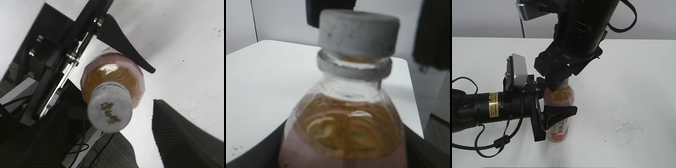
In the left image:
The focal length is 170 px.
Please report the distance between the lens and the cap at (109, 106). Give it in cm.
11.1
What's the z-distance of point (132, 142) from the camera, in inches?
13.8
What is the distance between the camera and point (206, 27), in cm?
29.8
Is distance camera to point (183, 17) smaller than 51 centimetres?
yes
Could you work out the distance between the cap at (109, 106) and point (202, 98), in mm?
269
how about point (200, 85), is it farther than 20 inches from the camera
no
